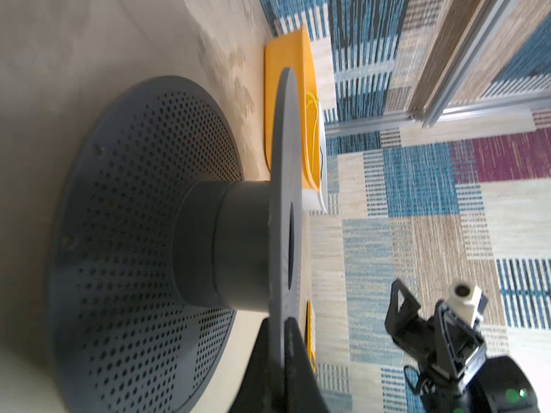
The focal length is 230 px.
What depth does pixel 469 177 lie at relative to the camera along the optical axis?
67.4 cm

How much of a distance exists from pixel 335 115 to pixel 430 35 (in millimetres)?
321

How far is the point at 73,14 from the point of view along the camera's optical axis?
10.6cm

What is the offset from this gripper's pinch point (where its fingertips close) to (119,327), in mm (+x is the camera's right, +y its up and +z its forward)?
(-71, -3, 11)

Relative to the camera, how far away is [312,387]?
0.06 m

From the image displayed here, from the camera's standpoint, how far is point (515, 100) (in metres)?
0.64

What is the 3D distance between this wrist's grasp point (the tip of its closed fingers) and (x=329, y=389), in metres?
0.79

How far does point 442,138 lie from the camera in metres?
0.71

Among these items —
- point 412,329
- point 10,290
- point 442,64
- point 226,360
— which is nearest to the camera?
point 10,290

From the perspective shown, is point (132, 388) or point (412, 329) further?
point (412, 329)

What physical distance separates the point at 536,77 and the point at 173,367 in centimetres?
94.0

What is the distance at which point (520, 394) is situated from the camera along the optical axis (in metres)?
0.32

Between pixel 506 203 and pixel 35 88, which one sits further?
pixel 506 203

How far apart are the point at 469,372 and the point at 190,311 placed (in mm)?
359

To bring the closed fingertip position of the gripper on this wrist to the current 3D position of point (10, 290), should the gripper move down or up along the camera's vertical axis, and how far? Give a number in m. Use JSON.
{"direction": "up", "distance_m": 0.020}

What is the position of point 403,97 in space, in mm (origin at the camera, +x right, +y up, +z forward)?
(383, 304, 671)

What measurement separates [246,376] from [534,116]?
1.00 meters

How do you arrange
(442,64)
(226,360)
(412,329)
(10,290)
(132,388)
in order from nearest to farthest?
(10,290) → (132,388) → (226,360) → (412,329) → (442,64)

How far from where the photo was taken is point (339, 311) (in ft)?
2.41

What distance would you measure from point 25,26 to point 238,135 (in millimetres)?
185

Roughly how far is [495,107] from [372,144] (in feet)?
1.14

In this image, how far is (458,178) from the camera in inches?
26.85

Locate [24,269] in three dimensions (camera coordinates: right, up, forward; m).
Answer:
(-0.093, -0.022, 0.088)

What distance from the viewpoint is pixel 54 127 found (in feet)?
0.32

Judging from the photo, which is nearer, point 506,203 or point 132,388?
point 132,388

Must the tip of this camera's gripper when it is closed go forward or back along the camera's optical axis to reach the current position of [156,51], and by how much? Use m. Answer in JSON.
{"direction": "forward", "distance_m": 0.056}

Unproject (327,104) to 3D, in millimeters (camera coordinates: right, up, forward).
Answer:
(161, 295, 701)
